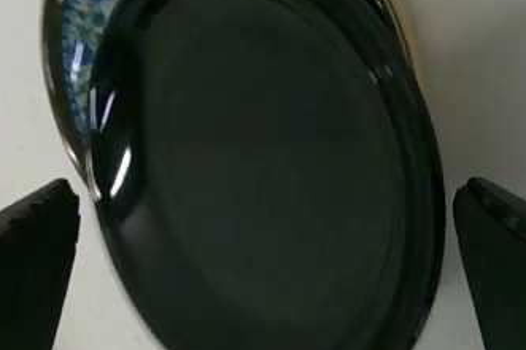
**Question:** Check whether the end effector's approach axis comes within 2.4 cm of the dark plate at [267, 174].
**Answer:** No.

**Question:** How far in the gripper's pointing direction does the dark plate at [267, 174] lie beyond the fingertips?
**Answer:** 4 cm.

